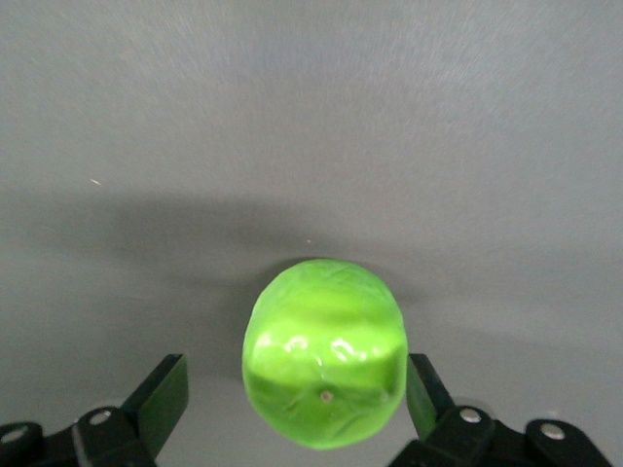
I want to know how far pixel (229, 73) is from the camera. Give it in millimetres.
Approximately 181 mm.
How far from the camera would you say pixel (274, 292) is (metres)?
Approximately 0.172 m.
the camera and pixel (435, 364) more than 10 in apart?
No.
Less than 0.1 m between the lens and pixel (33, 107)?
No.
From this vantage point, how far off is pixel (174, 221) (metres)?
Approximately 0.198 m.
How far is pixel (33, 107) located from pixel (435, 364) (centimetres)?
Approximately 25.4 cm.
